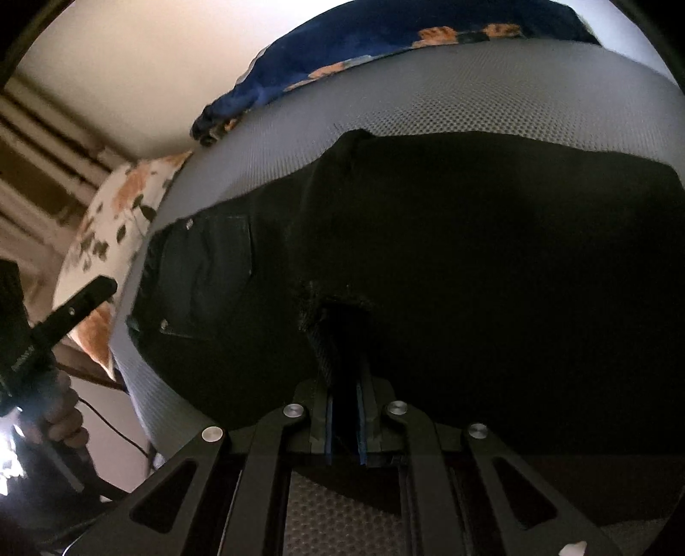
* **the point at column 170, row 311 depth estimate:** 0.23 m.
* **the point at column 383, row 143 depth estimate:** 0.16 m.
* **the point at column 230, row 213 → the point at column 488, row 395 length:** 0.24 m.
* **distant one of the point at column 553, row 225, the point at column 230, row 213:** The point at column 230, row 213.
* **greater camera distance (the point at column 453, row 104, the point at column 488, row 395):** The point at column 453, row 104.
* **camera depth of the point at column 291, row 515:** 0.11 m.
